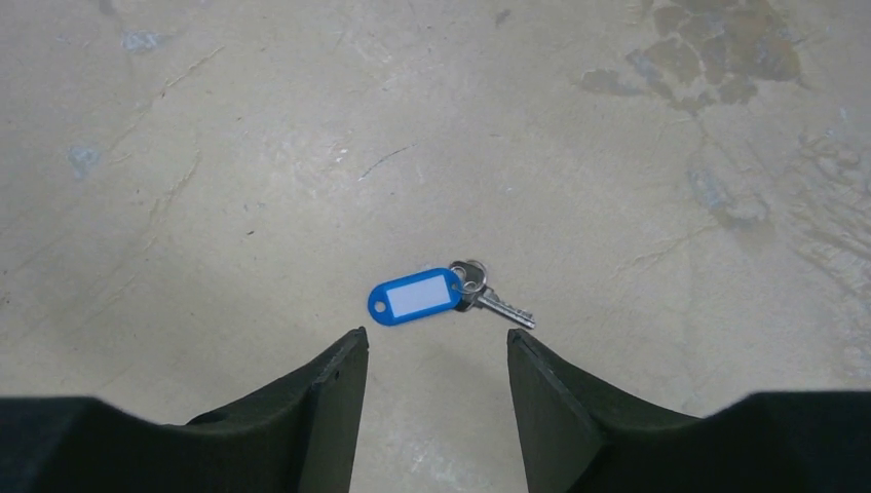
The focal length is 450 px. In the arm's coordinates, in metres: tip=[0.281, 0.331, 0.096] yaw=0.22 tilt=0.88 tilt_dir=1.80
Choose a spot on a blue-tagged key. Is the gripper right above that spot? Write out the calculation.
Blue-tagged key: at (421, 295)
Spot straight below the gripper: (441, 313)
Gap right in the picture ≈ -0.010 m
Gap up in the picture ≈ 0.009 m
Picture right, in the arm's axes = (cos(yaw), sin(yaw)) = (cos(0.22), sin(0.22)) = (0.976, 0.218)
Picture up, in the arm's axes = (-sin(yaw), cos(yaw)) = (-0.218, 0.976)
Move = gap right × picture right + gap up × picture up = -0.010 × (0.976, 0.218) + 0.009 × (-0.218, 0.976) = (-0.012, 0.007) m
Target = tip + move = (0.281, 0.331) + (-0.012, 0.007) = (0.269, 0.338) m
Distance to move = √((-0.012)² + 0.007²) = 0.014 m
Lined up (within 0.02 m)? 0.014 < 0.02, so yes
